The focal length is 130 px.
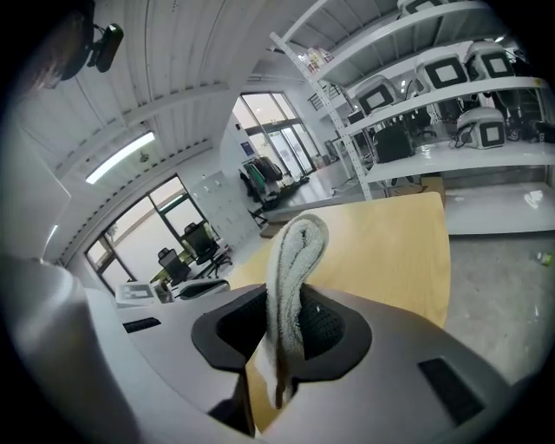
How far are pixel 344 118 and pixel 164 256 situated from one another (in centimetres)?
834.7

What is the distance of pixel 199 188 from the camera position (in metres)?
2.611

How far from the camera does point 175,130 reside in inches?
70.93

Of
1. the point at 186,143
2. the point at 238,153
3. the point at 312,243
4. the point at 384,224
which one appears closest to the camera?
the point at 312,243

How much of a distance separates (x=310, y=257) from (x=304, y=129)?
674.3 centimetres

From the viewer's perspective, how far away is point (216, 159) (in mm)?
3194

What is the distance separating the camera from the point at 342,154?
1.942 meters

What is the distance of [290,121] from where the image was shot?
15.971 feet

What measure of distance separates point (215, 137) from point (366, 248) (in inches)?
155.51

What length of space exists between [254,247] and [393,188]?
2.505 metres

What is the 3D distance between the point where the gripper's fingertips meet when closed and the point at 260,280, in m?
0.301

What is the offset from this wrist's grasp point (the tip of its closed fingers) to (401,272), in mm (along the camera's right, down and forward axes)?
(201, 31, 57)

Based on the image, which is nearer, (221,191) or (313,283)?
(313,283)

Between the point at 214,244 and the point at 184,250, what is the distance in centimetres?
118.8

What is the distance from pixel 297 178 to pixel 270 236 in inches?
123.91

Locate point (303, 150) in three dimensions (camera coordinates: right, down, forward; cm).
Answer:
(82.1, -301.8, 514.0)

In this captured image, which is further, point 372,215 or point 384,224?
point 372,215

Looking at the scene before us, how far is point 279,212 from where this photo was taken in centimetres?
315.6

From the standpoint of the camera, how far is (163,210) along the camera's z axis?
8.672 ft

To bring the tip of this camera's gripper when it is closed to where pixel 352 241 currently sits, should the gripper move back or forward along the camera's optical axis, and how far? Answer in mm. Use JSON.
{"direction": "forward", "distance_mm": 201}

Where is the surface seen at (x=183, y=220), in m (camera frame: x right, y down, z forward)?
(-2.615, -0.019, 2.931)

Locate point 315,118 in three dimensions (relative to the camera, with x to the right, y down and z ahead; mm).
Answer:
(1505, -4940, 5239)

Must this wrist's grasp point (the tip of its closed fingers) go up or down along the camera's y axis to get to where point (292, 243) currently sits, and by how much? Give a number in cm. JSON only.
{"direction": "up", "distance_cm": 3.7}

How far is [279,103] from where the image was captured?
4.675 metres

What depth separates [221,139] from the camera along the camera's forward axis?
288.7cm

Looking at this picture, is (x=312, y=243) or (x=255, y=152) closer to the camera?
(x=312, y=243)

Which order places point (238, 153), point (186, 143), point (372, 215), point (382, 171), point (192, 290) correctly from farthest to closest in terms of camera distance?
point (238, 153)
point (186, 143)
point (382, 171)
point (372, 215)
point (192, 290)
